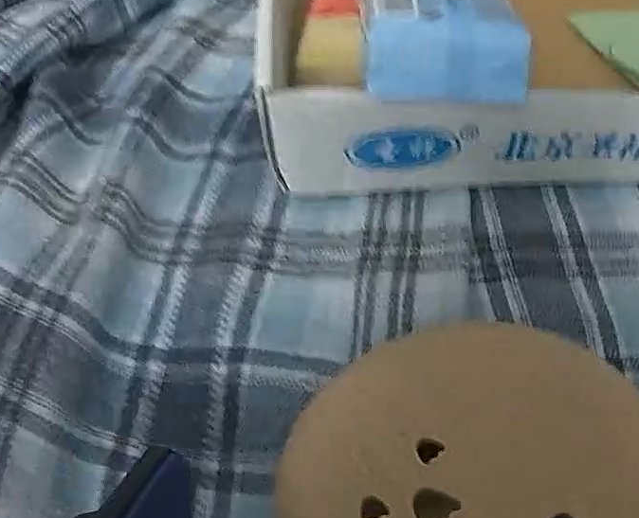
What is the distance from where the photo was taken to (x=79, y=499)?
12.8cm

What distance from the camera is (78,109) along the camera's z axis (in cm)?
21.0

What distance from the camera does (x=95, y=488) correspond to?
0.429 ft

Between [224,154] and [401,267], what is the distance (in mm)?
77

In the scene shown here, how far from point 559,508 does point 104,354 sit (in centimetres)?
12.0

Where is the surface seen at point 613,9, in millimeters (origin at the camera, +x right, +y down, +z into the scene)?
(136, -123, 236)

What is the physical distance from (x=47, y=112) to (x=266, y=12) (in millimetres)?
91

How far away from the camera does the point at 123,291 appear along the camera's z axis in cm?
16.4

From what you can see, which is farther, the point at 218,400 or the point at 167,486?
the point at 218,400

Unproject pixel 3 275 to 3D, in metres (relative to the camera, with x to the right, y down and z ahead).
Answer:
(-0.089, 0.003, 0.145)

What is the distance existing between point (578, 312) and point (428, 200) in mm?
56

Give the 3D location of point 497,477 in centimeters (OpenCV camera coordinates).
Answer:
(3.3, 4.2, 10.2)

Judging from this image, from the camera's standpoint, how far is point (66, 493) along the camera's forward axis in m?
0.13

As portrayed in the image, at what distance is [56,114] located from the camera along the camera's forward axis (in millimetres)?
197

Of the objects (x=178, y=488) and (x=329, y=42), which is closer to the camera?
(x=178, y=488)

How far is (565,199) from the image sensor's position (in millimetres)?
172

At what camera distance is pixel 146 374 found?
0.496ft

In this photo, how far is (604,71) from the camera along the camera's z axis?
20.8cm

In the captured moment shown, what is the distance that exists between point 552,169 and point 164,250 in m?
0.12

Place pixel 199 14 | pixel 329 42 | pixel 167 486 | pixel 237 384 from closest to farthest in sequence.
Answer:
1. pixel 167 486
2. pixel 237 384
3. pixel 329 42
4. pixel 199 14

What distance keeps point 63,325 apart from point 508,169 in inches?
5.26

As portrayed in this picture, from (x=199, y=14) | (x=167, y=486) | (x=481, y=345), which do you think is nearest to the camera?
(x=167, y=486)

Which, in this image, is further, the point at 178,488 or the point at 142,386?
the point at 142,386
